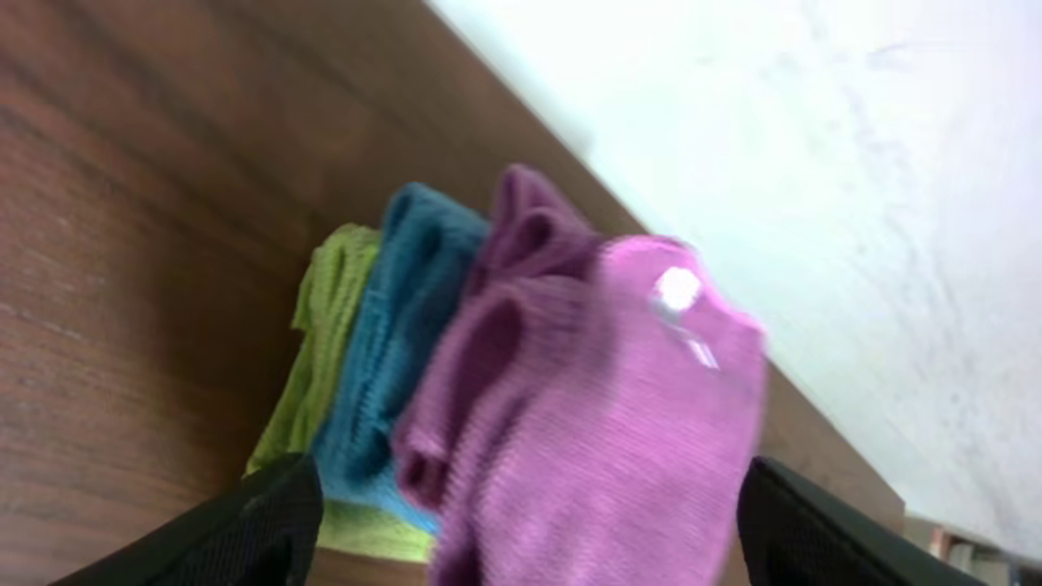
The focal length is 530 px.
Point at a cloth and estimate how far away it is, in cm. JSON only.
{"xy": [435, 230], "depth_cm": 18.7}
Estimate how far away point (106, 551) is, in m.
0.179
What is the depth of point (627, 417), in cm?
15.4
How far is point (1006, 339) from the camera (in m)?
0.457
